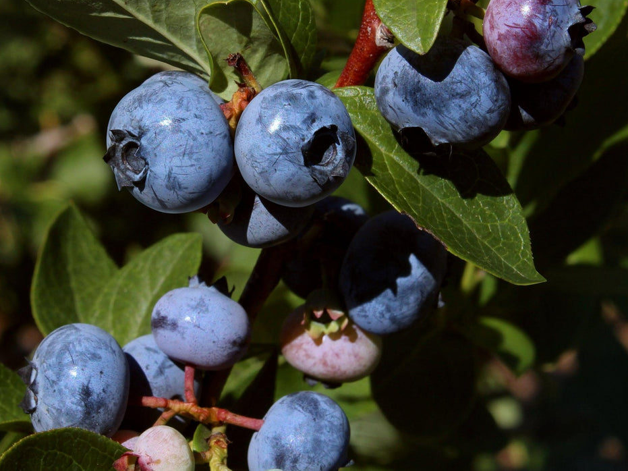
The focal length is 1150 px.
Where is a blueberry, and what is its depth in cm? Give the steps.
Location: (170, 142)
Edge pixels: (157, 75), (185, 211)
Span in pixels = √((185 - 157)² + (211 - 75)²) = 139 px
Actual span ≈ 1.5 cm
Depth = focal length × actual span / span in pixels = 1150 × 1.5 / 139 = 12.4 cm
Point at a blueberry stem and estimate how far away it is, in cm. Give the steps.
Location: (201, 412)
Edge pixels: (141, 401), (260, 425)
Span in pixels = √((260 - 141)² + (425 - 401)²) = 121 px
Actual span ≈ 1.5 cm
Depth = focal length × actual span / span in pixels = 1150 × 1.5 / 121 = 14.3 cm
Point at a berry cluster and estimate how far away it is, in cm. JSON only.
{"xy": [515, 16], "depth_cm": 12.2}
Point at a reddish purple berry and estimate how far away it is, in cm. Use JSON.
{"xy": [535, 26], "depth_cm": 12.1}
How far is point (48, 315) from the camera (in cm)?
17.7
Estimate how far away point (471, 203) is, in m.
0.134
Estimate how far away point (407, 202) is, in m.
0.129
